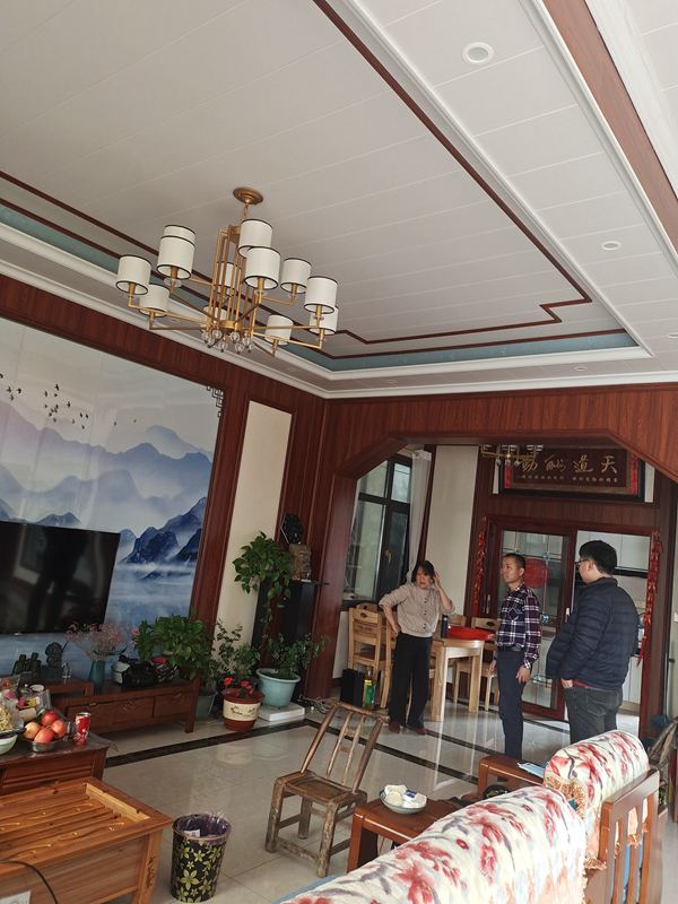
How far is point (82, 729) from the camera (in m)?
3.023
